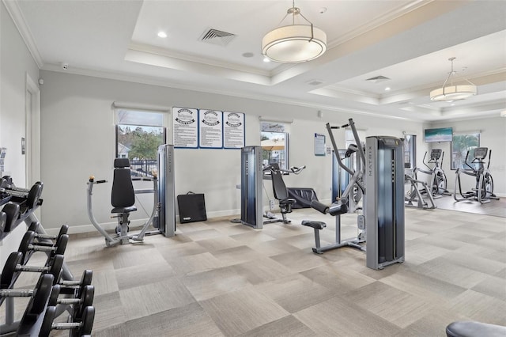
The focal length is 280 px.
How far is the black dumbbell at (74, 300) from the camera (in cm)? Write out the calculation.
Edges: (48, 304), (93, 304)
Actual span ≈ 24.0 cm
Apparent span = 93 - 48 = 45 px
Depth = focal length × actual span / apparent span = 280 × 24.0 / 45 = 149.3 cm
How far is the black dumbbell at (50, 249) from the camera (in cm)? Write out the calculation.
Edges: (16, 252), (68, 237)
Actual span ≈ 35.1 cm
Apparent span = √((68 - 16)² + (252 - 237)²) = 54 px
Depth = focal length × actual span / apparent span = 280 × 35.1 / 54 = 182.0 cm
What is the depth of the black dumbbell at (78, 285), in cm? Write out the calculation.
Edges: (60, 291), (92, 278)
Actual span ≈ 21.5 cm
Apparent span = √((92 - 60)² + (291 - 278)²) = 35 px
Depth = focal length × actual span / apparent span = 280 × 21.5 / 35 = 172.0 cm
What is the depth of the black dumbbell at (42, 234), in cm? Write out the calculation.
Edges: (27, 229), (67, 234)
Actual span ≈ 29.4 cm
Apparent span = √((67 - 27)² + (234 - 229)²) = 40 px
Depth = focal length × actual span / apparent span = 280 × 29.4 / 40 = 205.8 cm
